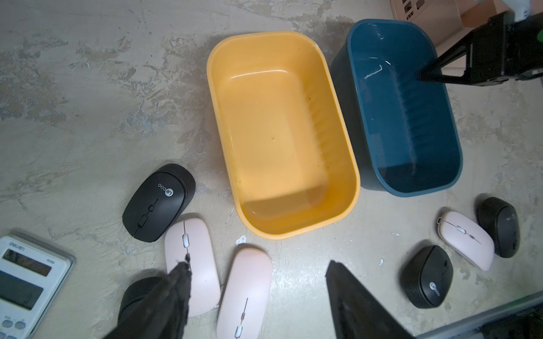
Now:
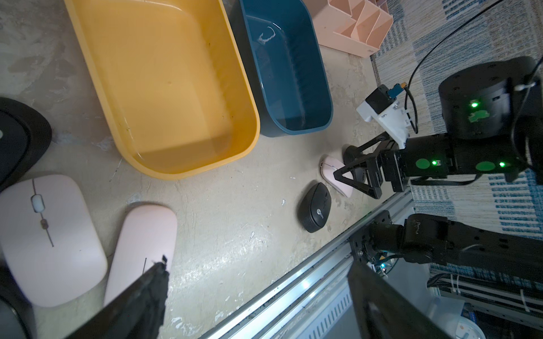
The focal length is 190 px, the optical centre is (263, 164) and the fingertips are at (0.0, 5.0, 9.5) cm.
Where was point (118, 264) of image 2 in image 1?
[227, 296]
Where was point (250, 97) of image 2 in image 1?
[350, 155]
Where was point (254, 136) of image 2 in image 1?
[353, 198]
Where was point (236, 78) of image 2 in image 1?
[335, 134]
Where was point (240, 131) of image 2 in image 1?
[337, 187]
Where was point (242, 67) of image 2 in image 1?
[342, 122]
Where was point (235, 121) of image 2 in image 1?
[331, 173]
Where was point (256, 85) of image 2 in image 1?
[357, 137]
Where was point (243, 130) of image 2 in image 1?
[340, 187]
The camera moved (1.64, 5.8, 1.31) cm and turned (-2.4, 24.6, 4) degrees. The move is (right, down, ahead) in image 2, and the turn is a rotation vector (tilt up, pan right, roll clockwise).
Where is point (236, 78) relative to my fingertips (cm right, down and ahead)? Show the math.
Match in image 1: (335, 134)
Lens distortion: small, but non-square pixels can throw off triangulation
Depth ≈ 26.1 cm
Right of the camera ≈ -3.7 cm
Down from the camera ≈ -11.0 cm
Offset = (right, down, depth) − fingertips = (-3.7, -11.0, 26.1) − (0.0, 5.0, 9.5) = (-3.7, -16.0, 16.6) cm
If I closed now, would that point be between the fingertips? no
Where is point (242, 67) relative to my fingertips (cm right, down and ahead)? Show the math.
Match in image 1: (342, 122)
Lens distortion: small
Corrected for the turn = (342, 122) rotated by (2.4, -24.6, -4) degrees = (254, 115)
Parallax in y = 115 − 67 = 48 px
Pixels from centre = 115 − 164 = -49 px
Depth = (focal length × move down − pixels from centre × move ahead) / parallax = (190 × 5.8 − (-49) × 1.31) / 48 = (1102 − (-64.19)) / 48 = 1166.19 / 48 = 24.3 cm
Right of the camera ≈ -2.7 cm
Down from the camera ≈ -11.6 cm
Offset = (right, down, depth) − fingertips = (-2.7, -11.6, 24.3) − (0.0, 5.0, 9.5) = (-2.7, -16.6, 14.8) cm
If I closed now, would that point be between the fingertips? no
